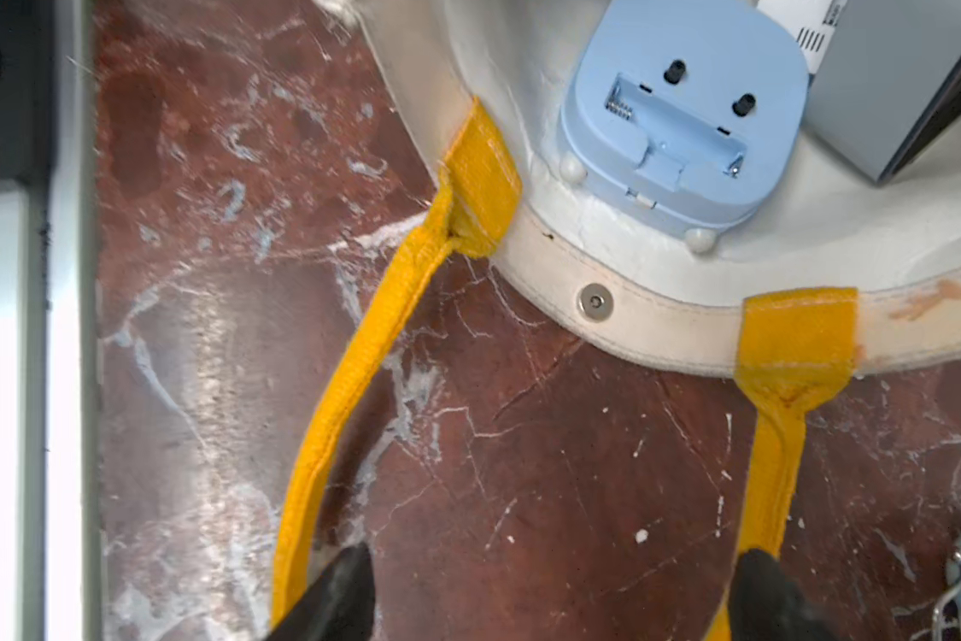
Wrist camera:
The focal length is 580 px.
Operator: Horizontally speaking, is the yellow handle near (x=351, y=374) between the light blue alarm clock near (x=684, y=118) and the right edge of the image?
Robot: No
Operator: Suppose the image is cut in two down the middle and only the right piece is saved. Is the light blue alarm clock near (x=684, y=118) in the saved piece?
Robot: Yes
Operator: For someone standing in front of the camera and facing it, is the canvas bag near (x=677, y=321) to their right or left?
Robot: Left
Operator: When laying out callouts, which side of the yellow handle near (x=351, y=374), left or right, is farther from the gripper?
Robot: Left
